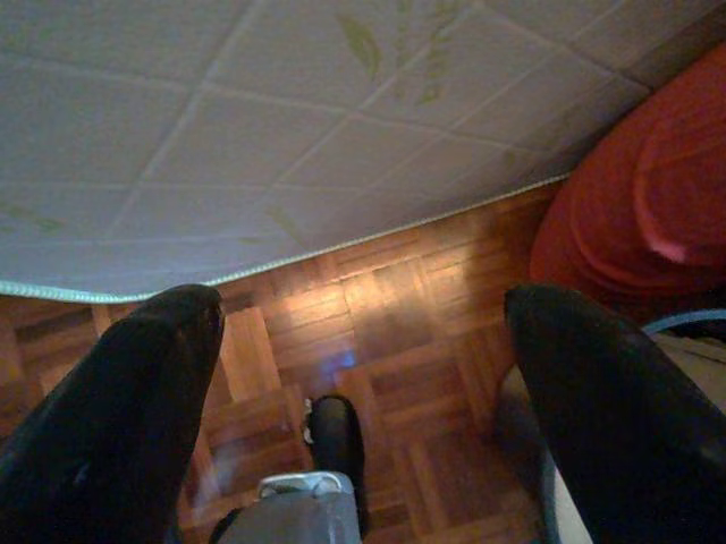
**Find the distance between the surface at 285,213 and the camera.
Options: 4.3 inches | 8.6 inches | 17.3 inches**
17.3 inches

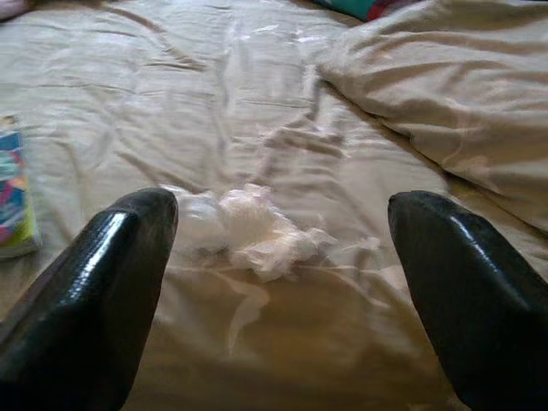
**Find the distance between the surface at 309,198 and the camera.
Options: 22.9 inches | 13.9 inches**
13.9 inches

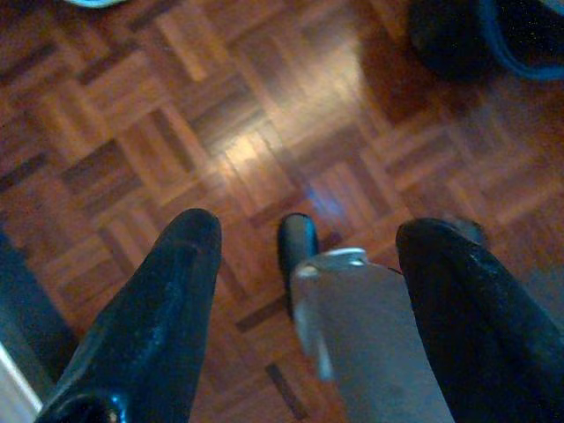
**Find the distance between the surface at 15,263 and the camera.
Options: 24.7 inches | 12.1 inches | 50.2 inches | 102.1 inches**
24.7 inches

